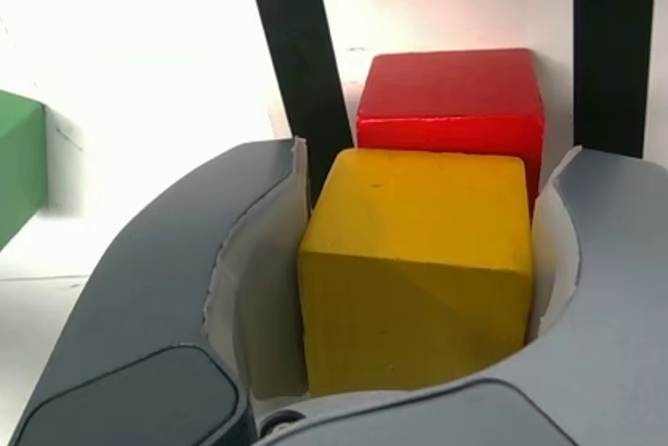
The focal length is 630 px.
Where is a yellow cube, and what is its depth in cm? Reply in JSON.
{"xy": [415, 247], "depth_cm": 10.8}
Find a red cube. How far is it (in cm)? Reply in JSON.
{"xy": [433, 100], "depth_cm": 14.1}
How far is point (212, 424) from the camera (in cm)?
6.6
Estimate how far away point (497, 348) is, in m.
0.109
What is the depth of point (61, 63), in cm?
19.0
